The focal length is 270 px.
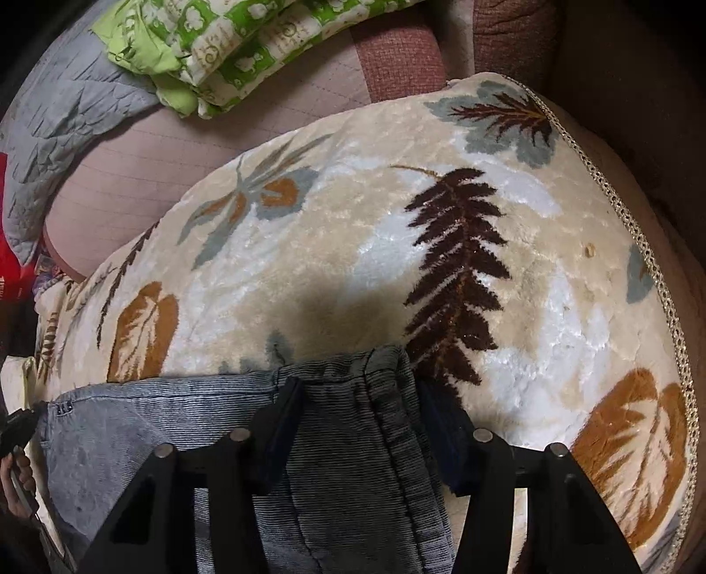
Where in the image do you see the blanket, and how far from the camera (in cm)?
[336, 230], 16.3 cm

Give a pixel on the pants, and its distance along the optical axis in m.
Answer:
[146,424], 0.147 m

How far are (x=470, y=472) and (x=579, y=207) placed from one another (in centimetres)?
17.2

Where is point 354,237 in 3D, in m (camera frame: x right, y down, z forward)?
(-0.001, -0.043, 0.157)

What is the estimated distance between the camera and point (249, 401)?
13.2 cm

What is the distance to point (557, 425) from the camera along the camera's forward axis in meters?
0.091

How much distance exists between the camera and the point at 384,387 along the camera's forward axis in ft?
0.371

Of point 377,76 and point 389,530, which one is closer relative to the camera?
point 389,530

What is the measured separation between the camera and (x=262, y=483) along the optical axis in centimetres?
6.2

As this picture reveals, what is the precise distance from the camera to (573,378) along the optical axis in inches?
3.75

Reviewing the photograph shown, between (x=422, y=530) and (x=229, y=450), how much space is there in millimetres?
89

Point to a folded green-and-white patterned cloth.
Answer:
[230,49]

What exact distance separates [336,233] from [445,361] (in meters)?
0.098

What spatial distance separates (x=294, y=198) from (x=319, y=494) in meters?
0.190

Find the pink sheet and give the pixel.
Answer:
(133, 172)

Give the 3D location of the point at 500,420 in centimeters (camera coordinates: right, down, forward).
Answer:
(6.4, 4.9, 10.2)

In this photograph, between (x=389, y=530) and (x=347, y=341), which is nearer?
(x=389, y=530)

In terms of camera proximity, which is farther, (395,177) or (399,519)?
(395,177)

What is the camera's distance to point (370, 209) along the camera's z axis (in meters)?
0.162

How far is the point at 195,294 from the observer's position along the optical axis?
0.183m

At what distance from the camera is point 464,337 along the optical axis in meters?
0.120
